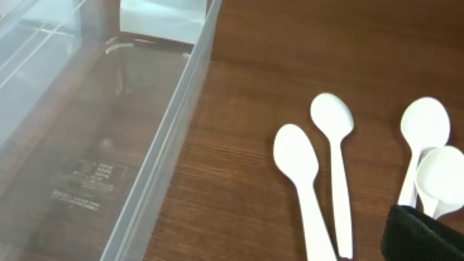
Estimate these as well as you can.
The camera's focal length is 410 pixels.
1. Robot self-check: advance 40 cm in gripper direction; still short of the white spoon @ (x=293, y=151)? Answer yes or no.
No.
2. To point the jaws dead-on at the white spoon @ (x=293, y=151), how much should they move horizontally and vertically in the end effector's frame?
Right by 84 mm, down by 119 mm.
